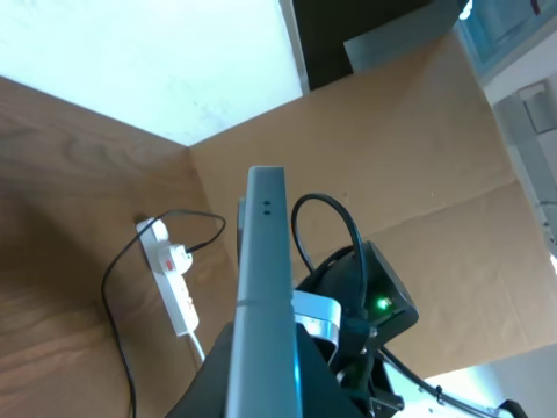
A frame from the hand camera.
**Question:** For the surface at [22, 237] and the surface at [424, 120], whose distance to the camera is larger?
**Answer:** The surface at [424, 120]

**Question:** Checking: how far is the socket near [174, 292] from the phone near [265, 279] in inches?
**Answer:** 23.7 inches

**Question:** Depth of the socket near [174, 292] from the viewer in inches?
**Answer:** 25.3 inches

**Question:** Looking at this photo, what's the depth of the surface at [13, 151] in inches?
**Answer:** 17.1 inches

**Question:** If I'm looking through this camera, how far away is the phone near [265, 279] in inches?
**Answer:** 3.2 inches

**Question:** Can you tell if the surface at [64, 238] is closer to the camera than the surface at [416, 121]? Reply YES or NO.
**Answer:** YES

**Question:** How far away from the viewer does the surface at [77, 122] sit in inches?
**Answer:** 23.2 inches

